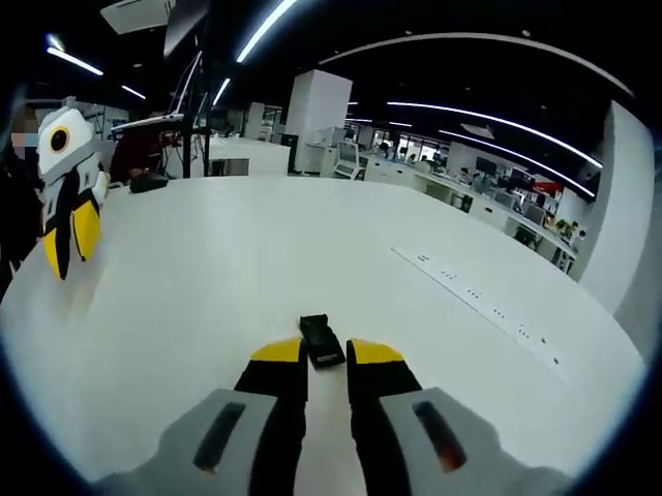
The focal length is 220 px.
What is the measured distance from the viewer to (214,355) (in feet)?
0.384

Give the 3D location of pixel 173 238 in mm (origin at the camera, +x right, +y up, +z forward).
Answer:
(-199, 16, 224)

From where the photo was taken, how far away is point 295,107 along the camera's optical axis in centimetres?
404.3

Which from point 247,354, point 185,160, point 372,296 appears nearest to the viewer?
point 247,354

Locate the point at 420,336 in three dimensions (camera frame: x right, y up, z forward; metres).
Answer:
(0.075, -0.072, 0.163)

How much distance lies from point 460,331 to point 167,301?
26.7 cm

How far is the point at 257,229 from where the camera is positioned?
28.7 centimetres

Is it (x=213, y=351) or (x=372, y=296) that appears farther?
(x=372, y=296)

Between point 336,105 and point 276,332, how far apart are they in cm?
497.4

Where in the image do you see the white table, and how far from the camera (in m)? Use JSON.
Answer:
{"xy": [208, 270], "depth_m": 0.191}

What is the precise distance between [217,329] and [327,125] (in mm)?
4833

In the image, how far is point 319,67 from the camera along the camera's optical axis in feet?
11.234

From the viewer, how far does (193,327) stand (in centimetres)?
13.1

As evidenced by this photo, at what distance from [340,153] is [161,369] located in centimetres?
349.8

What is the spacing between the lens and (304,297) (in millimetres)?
187

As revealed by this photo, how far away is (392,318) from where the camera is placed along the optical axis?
0.178 metres

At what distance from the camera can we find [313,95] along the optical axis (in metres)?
3.627

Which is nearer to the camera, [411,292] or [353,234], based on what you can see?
[411,292]

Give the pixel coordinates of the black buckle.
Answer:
[323, 341]
